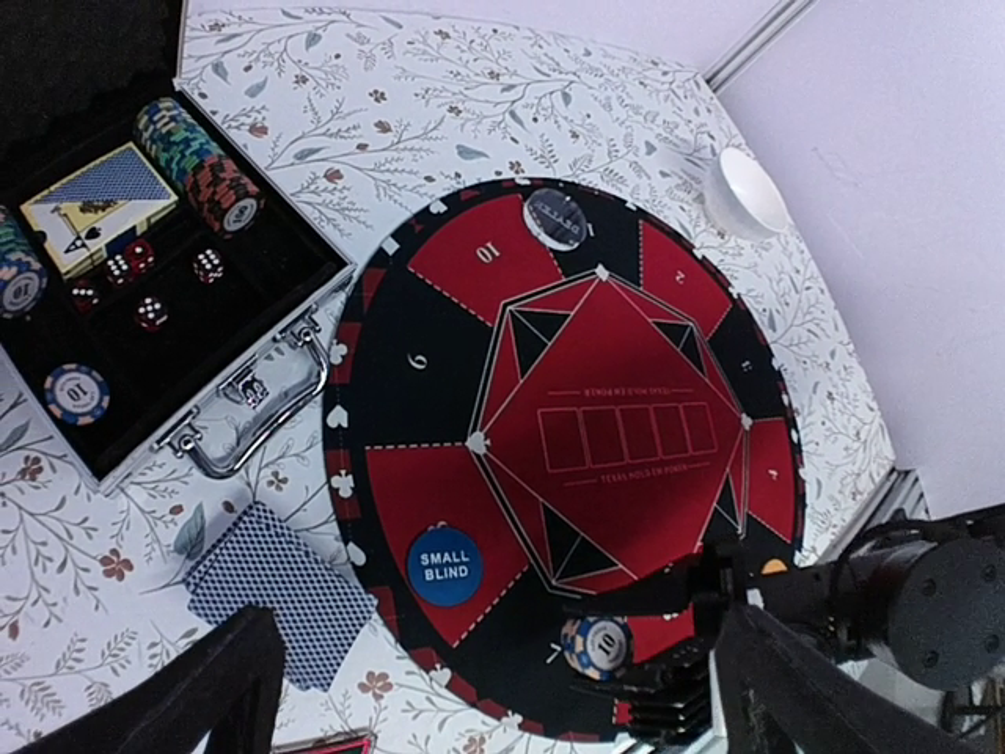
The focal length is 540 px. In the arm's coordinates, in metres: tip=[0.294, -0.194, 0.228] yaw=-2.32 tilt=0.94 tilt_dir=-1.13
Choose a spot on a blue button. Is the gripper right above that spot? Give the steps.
Blue button: pixel (445, 558)
Spot straight below the gripper: (330, 599)
Gap right in the image: about 0.072 m
Gap up in the image: about 0.028 m
Image right, in the arm's axes = (cos(yaw), sin(yaw)) = (cos(-2.32), sin(-2.32)) = (-0.681, -0.732)
Image up, in the arm's axes = (-sin(yaw), cos(yaw)) = (0.732, -0.681)
Move = gap right * image right + gap up * image up = 0.072 * (-0.681, -0.732) + 0.028 * (0.732, -0.681) = (-0.029, -0.072) m
New position = tip + move = (0.294, -0.194) + (-0.029, -0.072) = (0.265, -0.266) m
Length of the move = sqrt((-0.029)^2 + (-0.072)^2) = 0.078 m
Lined up (within 0.02 m)? 0.078 >= 0.02, so no
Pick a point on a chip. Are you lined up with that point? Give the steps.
Chip: pixel (79, 396)
Spot straight below the gripper: (330, 599)
Gap right in the image: about -0.154 m
Gap up in the image: about 0.089 m
Image right, in the arm's axes = (cos(yaw), sin(yaw)) = (cos(-2.32), sin(-2.32)) = (-0.681, -0.732)
Image up, in the arm's axes = (-sin(yaw), cos(yaw)) = (0.732, -0.681)
Move = gap right * image right + gap up * image up = -0.154 * (-0.681, -0.732) + 0.089 * (0.732, -0.681) = (0.170, 0.052) m
New position = tip + move = (0.294, -0.194) + (0.170, 0.052) = (0.464, -0.142) m
Length of the move = sqrt(0.170^2 + 0.052^2) = 0.178 m
Lined up (within 0.02 m)? 0.178 >= 0.02, so no
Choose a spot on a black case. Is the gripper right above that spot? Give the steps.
Black case: pixel (82, 62)
Spot straight below the gripper: (330, 599)
Gap right in the image: about -0.211 m
Gap up in the image: about 0.264 m
Image right, in the arm's axes = (cos(yaw), sin(yaw)) = (cos(-2.32), sin(-2.32)) = (-0.681, -0.732)
Image up, in the arm's axes = (-sin(yaw), cos(yaw)) = (0.732, -0.681)
Move = gap right * image right + gap up * image up = -0.211 * (-0.681, -0.732) + 0.264 * (0.732, -0.681) = (0.337, -0.025) m
New position = tip + move = (0.294, -0.194) + (0.337, -0.025) = (0.631, -0.219) m
Length of the move = sqrt(0.337^2 + (-0.025)^2) = 0.338 m
Lined up (within 0.02 m)? 0.338 >= 0.02, so no
